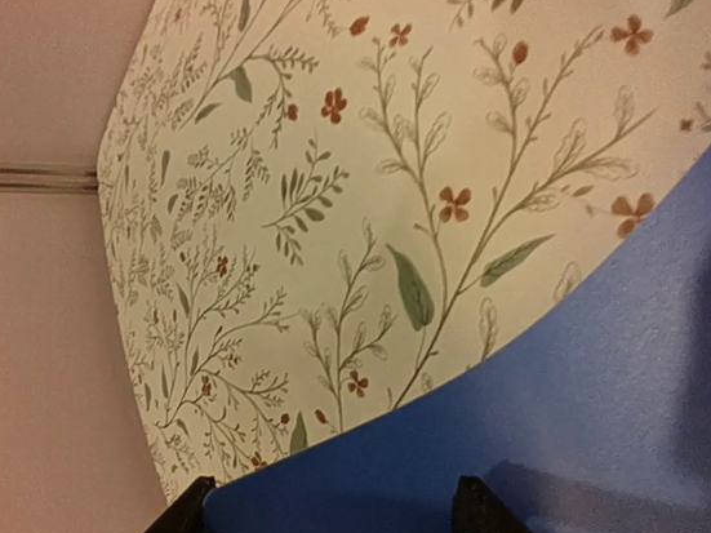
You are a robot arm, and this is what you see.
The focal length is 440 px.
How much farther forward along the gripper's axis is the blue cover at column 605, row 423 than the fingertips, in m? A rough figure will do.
The remaining forward travel before the fingers are even with the blue cover at column 605, row 423 is 0.01 m.

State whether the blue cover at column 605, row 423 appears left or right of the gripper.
The lateral correction needed for the blue cover at column 605, row 423 is to the right.

